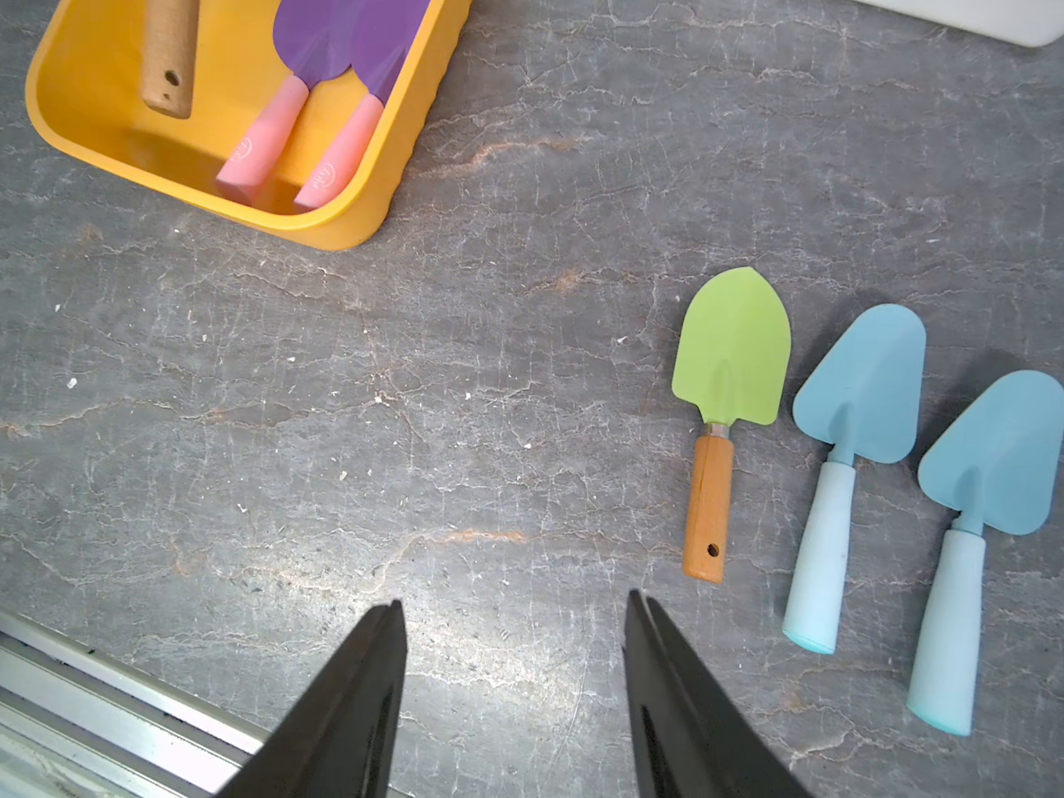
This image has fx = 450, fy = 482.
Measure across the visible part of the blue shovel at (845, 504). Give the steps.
Physical size ~ 19.1 cm
Edges: (831, 653), (865, 311)
Size in the image = sqrt((865 - 831)**2 + (653 - 311)**2) = 344 px
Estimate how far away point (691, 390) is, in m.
0.30
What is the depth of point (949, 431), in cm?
27.7
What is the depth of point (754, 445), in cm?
29.8
